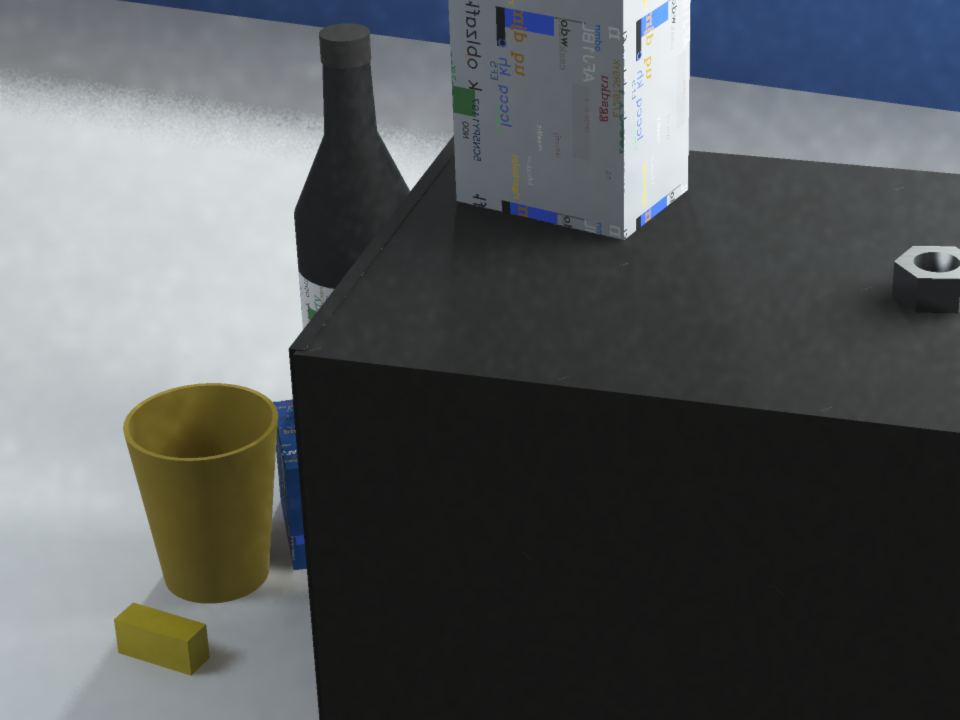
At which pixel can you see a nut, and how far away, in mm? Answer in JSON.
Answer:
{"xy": [928, 279], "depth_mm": 977}

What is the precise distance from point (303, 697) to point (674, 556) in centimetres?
36.2

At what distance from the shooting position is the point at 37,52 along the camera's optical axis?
216.5 cm

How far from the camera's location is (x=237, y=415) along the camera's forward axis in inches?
53.41

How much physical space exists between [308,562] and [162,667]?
11.47 inches

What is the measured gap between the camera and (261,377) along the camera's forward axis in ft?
5.194

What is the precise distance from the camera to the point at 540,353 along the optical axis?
37.93 inches

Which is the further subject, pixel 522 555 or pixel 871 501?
pixel 522 555

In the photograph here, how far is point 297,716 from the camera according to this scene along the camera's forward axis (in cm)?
124.2

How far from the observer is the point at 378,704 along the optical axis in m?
1.050

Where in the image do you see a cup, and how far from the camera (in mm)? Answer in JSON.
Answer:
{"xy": [207, 494], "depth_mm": 1292}

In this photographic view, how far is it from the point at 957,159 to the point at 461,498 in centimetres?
100.7

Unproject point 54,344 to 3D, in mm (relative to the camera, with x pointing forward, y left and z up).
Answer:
(1637, 309, 11)

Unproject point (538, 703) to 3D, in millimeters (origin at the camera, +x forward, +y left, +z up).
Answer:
(1022, -27, -156)

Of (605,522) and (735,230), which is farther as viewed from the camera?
(735,230)

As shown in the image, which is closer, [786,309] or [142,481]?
[786,309]

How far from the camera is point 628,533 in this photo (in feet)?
3.161

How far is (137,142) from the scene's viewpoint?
1.962 m

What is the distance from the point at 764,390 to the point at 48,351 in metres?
0.820
